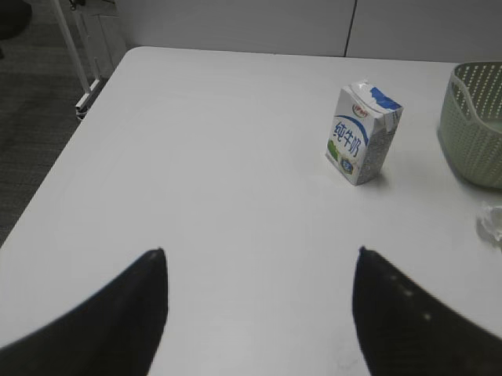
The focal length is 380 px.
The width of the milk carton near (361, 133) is 7.4 cm.
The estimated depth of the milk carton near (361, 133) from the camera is 43.6 cm.
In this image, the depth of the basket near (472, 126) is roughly 43.4 cm.
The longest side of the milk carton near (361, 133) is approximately 11.6 cm.
